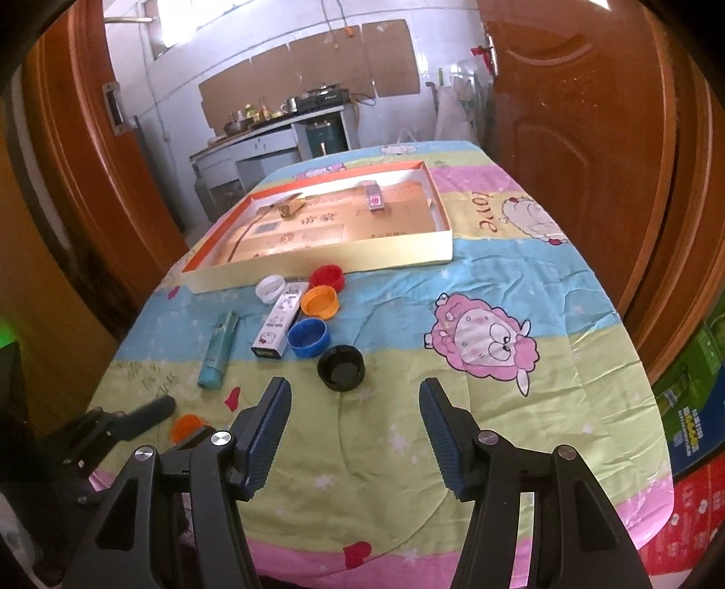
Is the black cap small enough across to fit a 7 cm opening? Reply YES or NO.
YES.
